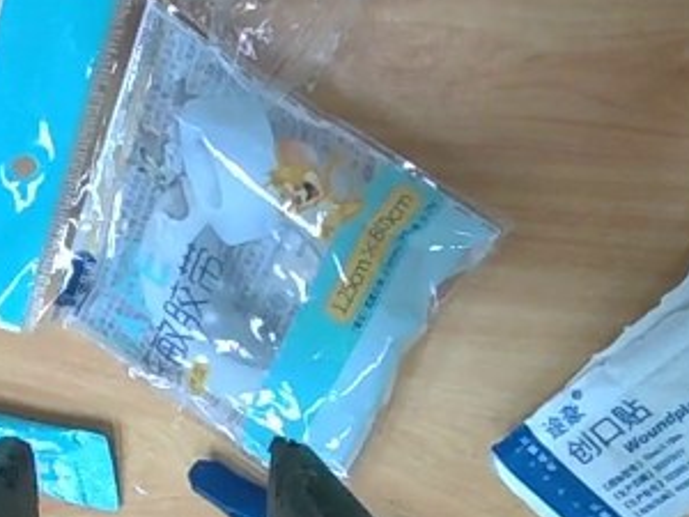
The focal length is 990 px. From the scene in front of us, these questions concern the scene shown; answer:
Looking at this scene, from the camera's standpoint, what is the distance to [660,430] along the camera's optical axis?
0.172m

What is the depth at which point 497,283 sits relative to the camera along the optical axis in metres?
0.182

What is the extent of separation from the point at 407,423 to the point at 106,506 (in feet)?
0.267

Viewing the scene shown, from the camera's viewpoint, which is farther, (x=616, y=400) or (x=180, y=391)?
(x=180, y=391)

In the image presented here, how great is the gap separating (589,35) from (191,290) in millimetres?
82

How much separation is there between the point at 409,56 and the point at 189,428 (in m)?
0.095

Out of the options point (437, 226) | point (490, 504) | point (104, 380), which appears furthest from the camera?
point (104, 380)

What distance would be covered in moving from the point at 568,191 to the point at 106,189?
8.4cm

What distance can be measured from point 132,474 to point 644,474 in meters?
0.114

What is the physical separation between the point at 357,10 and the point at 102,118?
50mm

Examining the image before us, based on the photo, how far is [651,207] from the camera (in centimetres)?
16.9

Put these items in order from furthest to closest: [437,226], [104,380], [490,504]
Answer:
[104,380]
[490,504]
[437,226]

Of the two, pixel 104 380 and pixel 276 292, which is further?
pixel 104 380

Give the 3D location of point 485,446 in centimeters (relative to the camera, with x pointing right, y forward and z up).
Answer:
(2.6, 19.4, -3.6)

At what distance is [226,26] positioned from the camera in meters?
0.178

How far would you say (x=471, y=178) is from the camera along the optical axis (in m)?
0.177

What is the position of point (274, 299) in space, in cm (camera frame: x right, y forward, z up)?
(-1.3, 18.3, -0.8)

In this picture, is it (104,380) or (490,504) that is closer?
(490,504)

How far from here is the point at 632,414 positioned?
0.568 feet

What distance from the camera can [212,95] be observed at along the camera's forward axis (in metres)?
0.179

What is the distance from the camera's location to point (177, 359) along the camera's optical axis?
19.7 cm

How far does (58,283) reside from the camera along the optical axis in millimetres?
199

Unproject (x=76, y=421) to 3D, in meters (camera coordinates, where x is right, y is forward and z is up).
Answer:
(-0.064, 0.227, -0.039)
